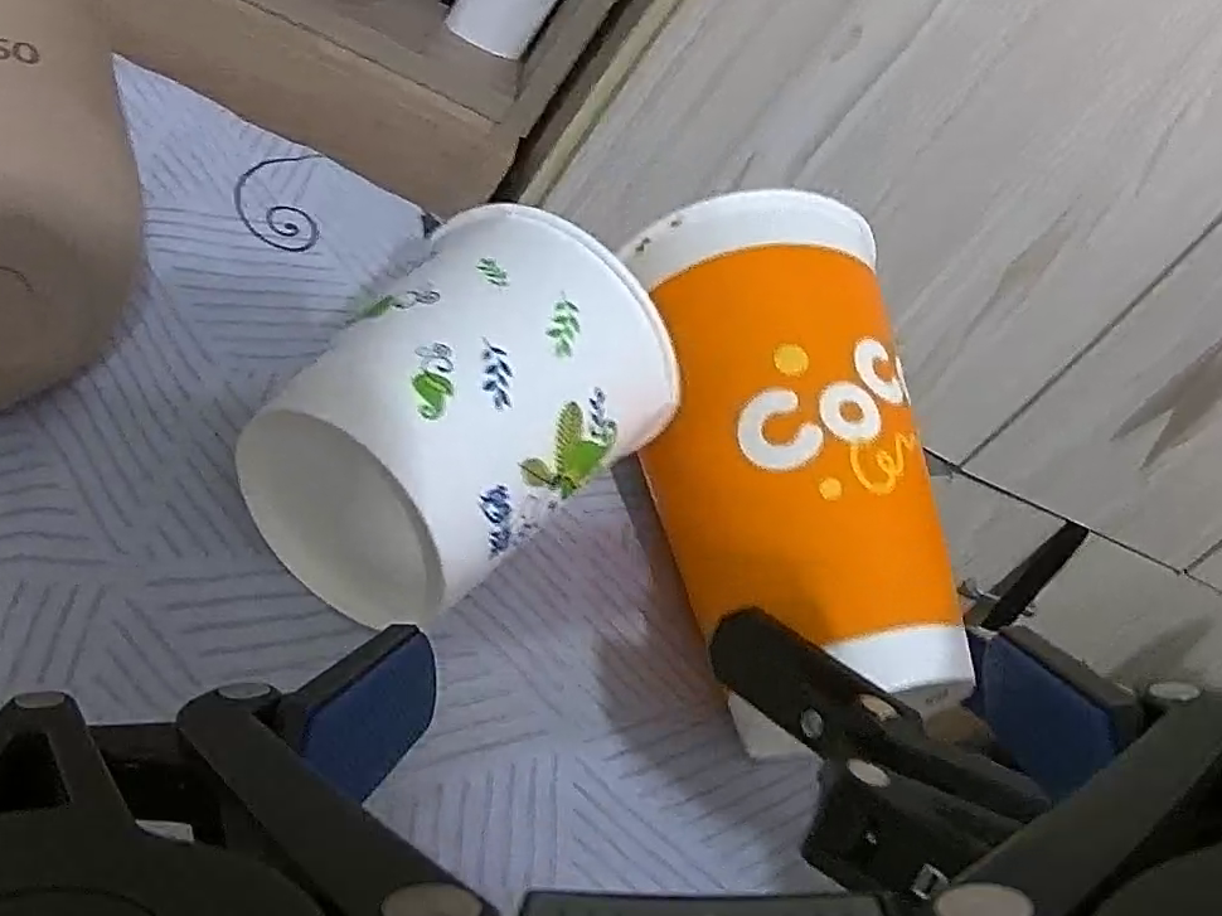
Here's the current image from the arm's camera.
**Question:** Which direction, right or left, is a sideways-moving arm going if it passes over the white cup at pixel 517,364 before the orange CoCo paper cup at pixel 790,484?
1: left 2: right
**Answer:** 2

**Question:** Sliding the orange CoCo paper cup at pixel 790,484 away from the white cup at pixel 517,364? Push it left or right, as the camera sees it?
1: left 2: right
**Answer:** 2

